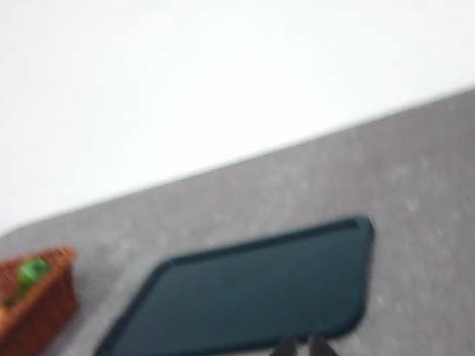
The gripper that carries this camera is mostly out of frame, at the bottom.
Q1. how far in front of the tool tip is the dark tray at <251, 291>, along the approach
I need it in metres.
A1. 0.298 metres

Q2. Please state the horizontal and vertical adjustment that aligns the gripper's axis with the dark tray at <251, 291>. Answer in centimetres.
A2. 4.7 centimetres to the left and 14.0 centimetres down

